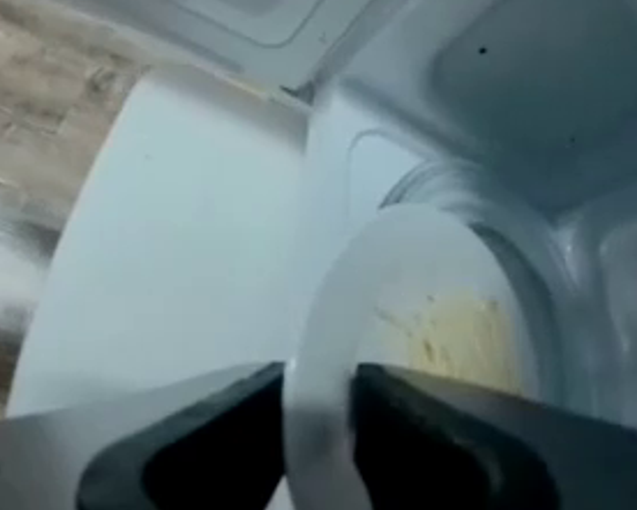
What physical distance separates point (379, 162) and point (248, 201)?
0.233 feet

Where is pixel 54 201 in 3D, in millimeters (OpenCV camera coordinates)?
(-410, -67, 465)

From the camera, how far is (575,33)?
12.4 cm

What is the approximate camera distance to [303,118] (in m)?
0.20

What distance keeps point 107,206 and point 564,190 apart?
0.31 m

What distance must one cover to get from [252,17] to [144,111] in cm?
7.4

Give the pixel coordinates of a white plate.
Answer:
[432, 324]

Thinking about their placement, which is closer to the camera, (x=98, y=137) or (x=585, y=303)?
(x=585, y=303)

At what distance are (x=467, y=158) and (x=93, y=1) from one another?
24.4 centimetres

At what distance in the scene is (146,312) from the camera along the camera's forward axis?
0.461ft

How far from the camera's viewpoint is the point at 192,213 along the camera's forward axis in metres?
0.16

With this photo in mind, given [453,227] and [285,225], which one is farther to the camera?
[285,225]

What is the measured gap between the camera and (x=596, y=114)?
0.17 metres

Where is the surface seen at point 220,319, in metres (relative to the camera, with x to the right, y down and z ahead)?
(-0.043, 0.029, 0.155)

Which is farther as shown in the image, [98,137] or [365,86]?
[98,137]

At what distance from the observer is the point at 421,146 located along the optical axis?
19.3 cm

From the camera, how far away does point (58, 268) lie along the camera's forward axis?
0.411ft

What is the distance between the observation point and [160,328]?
14.2cm
